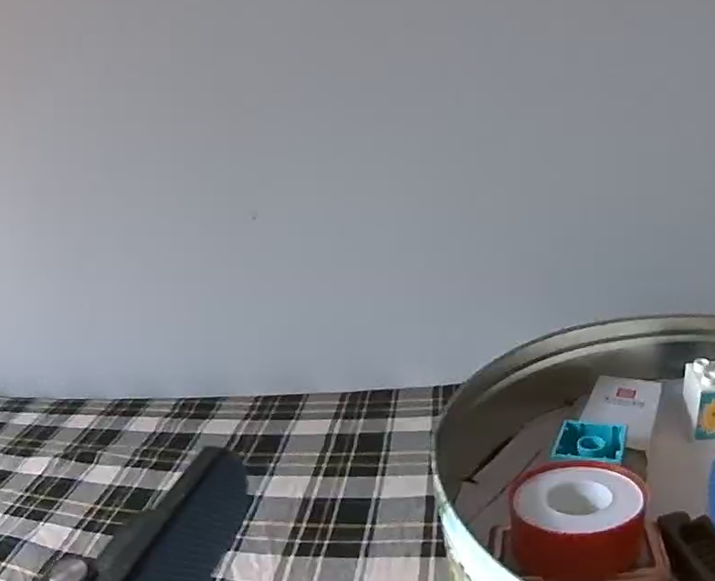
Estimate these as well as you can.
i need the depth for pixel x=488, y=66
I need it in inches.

13.7

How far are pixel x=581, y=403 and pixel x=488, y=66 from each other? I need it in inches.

9.0

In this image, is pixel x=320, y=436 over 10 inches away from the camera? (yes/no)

Yes

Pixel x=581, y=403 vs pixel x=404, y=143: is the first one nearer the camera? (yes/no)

Yes

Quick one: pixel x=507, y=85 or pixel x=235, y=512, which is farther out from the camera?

pixel x=507, y=85

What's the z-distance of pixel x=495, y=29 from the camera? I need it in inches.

13.4

